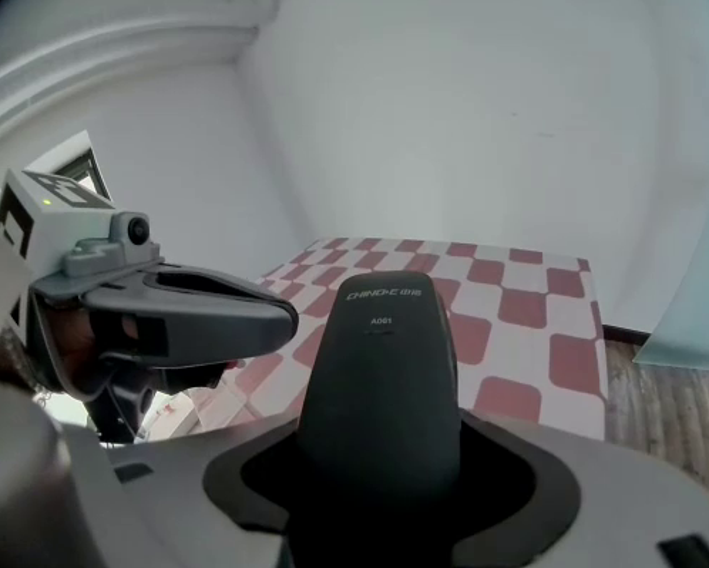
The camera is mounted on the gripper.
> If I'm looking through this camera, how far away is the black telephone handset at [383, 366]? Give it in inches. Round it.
3 inches
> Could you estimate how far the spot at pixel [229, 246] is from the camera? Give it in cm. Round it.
140 centimetres
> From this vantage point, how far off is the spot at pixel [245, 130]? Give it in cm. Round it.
130 centimetres
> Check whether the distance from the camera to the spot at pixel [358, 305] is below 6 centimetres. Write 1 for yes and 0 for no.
0
